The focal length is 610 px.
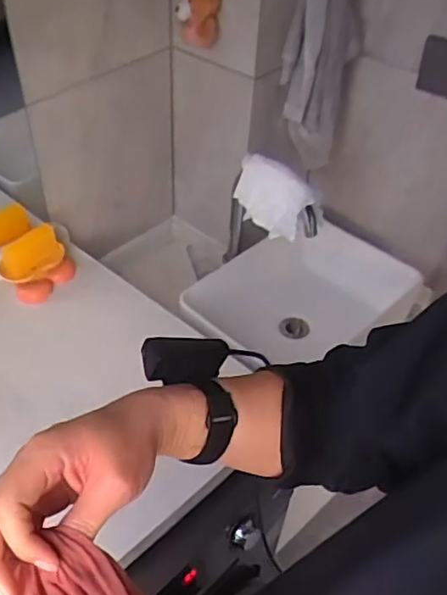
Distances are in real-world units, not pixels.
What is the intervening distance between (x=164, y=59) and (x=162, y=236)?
36.7 cm

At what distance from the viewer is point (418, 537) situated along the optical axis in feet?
1.157

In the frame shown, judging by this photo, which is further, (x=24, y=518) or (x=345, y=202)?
(x=345, y=202)

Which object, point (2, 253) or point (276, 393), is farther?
point (2, 253)

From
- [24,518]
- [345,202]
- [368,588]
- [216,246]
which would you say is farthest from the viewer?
[216,246]

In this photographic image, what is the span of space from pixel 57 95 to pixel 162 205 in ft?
1.211

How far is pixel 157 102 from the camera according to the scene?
128.2 cm

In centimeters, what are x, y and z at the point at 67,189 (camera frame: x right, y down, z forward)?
(-30.6, -20.8, 118.2)

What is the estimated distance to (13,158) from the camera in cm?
155.2

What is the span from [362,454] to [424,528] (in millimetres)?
139

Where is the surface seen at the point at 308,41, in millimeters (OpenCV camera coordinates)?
(141, -439, 1136)

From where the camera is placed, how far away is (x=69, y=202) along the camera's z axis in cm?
120.3

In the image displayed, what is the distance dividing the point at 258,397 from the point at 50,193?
2.692 ft

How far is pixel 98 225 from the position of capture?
1289 mm

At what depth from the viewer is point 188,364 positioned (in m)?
0.487

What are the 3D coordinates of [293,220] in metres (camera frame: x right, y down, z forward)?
(0.115, -0.128, 1.081)

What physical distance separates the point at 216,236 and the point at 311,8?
1.619ft

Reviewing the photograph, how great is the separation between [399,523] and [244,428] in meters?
0.141

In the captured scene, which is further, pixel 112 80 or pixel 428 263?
pixel 428 263

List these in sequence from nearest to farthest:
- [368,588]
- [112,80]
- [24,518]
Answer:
[24,518] → [368,588] → [112,80]

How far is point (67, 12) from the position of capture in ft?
3.271

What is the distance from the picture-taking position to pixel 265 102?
120.7cm

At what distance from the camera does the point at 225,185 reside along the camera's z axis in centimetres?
132.6
